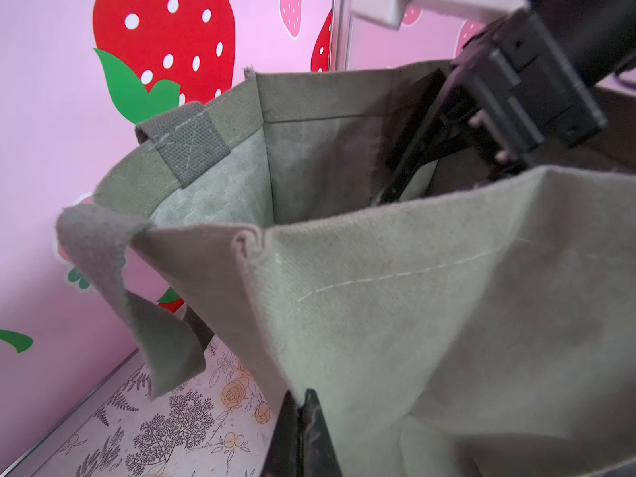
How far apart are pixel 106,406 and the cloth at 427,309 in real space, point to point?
35.5 centimeters
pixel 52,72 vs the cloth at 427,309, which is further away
Pixel 52,72
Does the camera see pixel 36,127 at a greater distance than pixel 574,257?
Yes
